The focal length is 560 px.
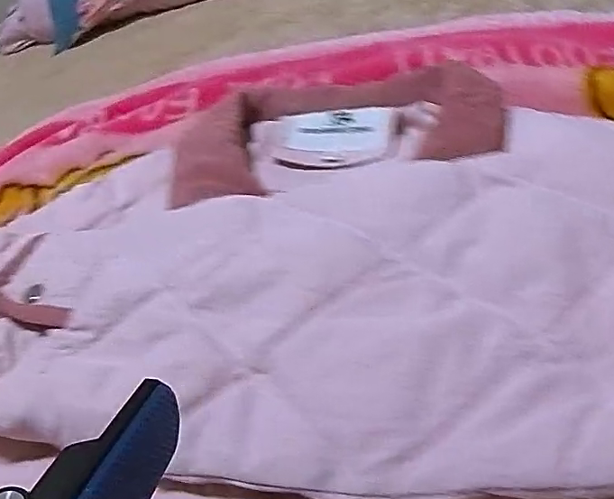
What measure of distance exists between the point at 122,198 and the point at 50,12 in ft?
3.699

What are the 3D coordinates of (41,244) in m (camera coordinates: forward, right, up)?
(0.338, -0.177, 0.002)

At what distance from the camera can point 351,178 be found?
291mm

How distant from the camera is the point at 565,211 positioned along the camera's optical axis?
0.742ft

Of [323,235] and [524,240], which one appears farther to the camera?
[323,235]

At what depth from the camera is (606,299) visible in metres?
0.191

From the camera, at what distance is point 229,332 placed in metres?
0.229

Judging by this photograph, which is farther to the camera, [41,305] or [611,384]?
[41,305]

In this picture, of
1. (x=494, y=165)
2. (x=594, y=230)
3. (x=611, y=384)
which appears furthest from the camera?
(x=494, y=165)

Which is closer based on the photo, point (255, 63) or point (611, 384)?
point (611, 384)

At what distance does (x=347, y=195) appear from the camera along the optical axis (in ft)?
0.911

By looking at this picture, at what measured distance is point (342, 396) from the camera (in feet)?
0.635

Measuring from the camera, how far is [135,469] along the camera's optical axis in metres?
0.096

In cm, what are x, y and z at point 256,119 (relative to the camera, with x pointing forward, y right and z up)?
(43.2, -4.2, 10.2)

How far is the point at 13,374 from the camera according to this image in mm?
257

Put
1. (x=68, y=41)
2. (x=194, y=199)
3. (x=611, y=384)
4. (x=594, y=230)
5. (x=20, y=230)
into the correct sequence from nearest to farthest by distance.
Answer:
1. (x=611, y=384)
2. (x=594, y=230)
3. (x=194, y=199)
4. (x=20, y=230)
5. (x=68, y=41)

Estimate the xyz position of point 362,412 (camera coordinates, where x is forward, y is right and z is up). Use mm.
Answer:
(186, 18, -57)

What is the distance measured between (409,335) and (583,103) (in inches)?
10.93

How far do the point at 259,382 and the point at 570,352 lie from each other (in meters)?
0.116

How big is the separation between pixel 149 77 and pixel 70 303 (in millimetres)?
583

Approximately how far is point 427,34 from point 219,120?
0.268 m

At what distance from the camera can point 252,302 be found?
23.6 centimetres

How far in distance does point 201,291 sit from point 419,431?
122 millimetres
